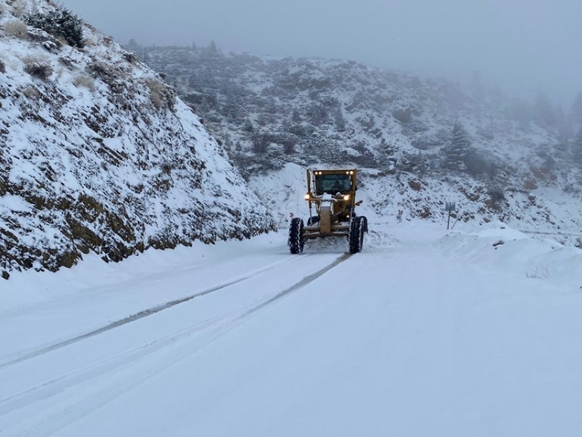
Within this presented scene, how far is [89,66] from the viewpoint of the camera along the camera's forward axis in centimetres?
1466

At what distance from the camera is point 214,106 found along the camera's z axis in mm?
50266

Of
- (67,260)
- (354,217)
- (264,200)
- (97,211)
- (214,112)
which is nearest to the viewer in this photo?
(67,260)

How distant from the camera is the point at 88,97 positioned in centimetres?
1353

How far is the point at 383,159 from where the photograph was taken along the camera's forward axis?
48206mm

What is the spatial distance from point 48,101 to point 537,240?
1280 cm

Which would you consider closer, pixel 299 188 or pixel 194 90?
pixel 299 188

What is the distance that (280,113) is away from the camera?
5397 cm

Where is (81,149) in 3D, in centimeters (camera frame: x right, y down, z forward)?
(-555, -184, 1196)

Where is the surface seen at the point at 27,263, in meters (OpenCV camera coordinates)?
(-4.81, 0.82, 8.24)

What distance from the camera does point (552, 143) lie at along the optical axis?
61.5 meters

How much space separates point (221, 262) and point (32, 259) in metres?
5.42

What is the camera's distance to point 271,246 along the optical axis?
19.8m

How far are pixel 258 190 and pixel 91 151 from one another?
28.5m

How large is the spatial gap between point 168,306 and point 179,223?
7.66 metres

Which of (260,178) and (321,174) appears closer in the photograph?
(321,174)

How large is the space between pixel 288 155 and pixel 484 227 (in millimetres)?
27838

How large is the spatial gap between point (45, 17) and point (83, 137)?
560 centimetres

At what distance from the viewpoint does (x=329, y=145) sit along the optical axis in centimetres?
4798

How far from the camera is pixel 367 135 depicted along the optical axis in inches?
2100

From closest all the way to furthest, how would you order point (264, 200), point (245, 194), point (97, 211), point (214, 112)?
point (97, 211)
point (245, 194)
point (264, 200)
point (214, 112)

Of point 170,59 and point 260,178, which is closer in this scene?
point 260,178

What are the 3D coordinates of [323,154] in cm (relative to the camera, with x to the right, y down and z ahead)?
(340, -657, 4587)
